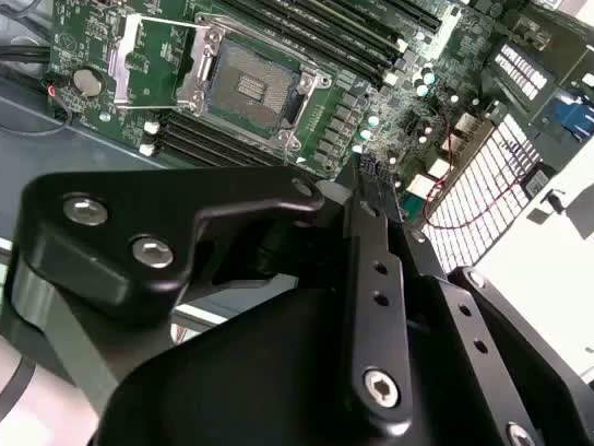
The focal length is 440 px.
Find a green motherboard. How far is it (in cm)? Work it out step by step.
Position in the image: (221, 82)
Edge pixels: (57, 90), (478, 90)
Span in pixels = 478 - 57 = 421 px
Actual span ~ 31.9 cm
Depth = focal length * actual span / span in pixels = 440 * 31.9 / 421 = 33.3 cm
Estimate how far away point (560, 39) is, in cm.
22.1
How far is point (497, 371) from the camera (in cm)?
8.7
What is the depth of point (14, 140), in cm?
30.4
